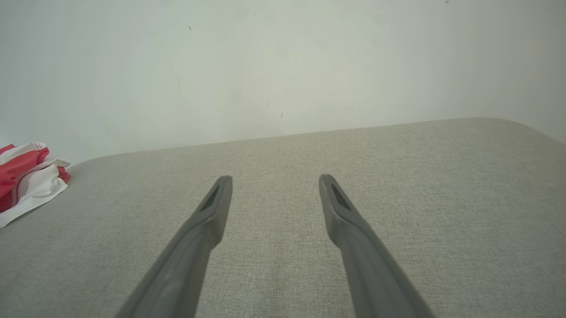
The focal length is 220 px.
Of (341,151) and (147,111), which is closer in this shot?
(341,151)

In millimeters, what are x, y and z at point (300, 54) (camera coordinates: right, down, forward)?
(39, -299, 532)

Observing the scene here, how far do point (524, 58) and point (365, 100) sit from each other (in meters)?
0.364

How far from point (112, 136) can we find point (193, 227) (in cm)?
85.4

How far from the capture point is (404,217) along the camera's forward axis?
220mm

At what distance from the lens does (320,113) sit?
23.55 inches

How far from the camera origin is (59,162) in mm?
448

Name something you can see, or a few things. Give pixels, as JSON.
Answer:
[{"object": "garment", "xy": [26, 176]}]

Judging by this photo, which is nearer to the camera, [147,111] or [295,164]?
[295,164]

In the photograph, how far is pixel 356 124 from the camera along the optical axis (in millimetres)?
599

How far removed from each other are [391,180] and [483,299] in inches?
5.67

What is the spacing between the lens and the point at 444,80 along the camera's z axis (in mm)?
518

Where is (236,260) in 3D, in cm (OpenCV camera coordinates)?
(-4.7, 8.3, 21.3)

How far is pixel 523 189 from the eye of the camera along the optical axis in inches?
8.96

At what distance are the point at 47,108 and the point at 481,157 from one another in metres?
1.162

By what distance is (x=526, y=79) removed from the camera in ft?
1.597

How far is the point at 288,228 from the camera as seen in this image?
0.233 metres
